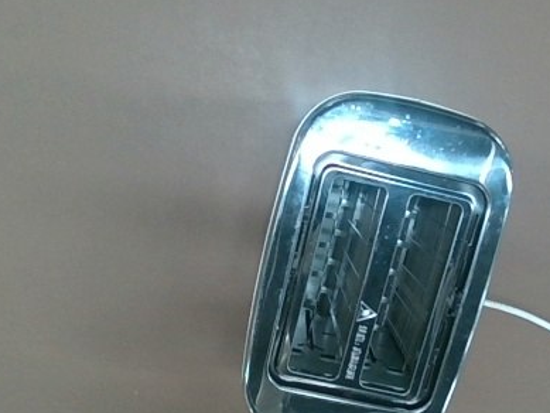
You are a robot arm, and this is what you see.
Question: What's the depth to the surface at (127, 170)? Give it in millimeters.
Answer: 542

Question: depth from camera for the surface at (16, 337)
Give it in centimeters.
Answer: 56.6

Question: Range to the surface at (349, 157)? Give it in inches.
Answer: 14.0

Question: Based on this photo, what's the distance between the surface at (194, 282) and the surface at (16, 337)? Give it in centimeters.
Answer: 19.4

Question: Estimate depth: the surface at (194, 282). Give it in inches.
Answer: 21.8

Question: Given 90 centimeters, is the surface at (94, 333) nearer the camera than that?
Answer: Yes

